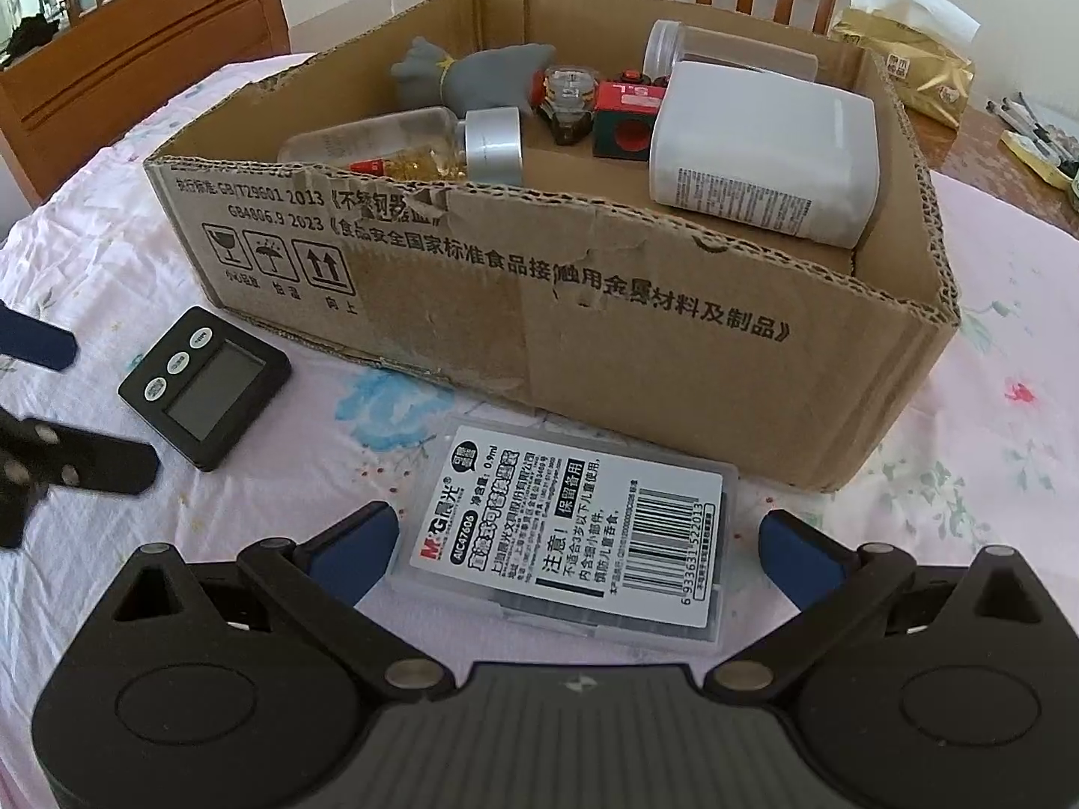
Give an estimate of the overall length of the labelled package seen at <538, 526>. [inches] That's around 3.2 in.
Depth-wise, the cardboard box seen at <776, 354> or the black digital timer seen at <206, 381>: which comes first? The closer one is the cardboard box.
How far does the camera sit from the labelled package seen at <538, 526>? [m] Around 0.141 m.
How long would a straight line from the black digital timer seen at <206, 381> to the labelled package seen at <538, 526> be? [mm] Just about 132 mm.
